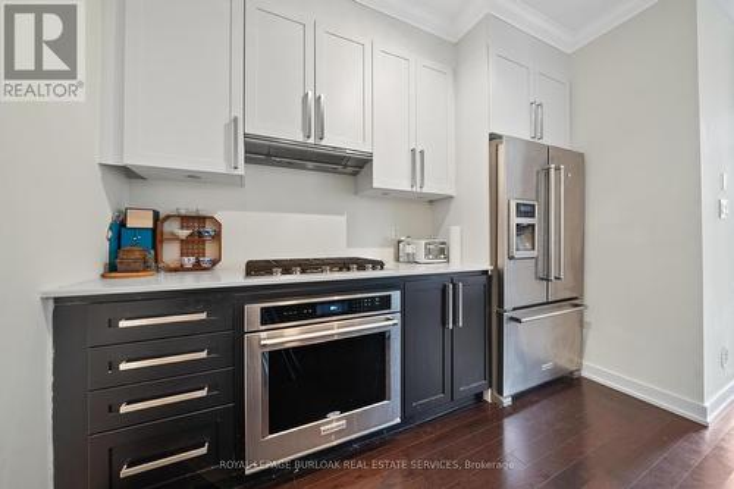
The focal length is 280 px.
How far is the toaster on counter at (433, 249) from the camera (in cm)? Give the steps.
Endpoints: (413, 251), (448, 251)
Real size ≈ 27.6 cm
Apparent size = 448 - 413 = 35 px
Depth = focal length * real size / apparent size = 280 * 27.6 / 35 = 220.8 cm
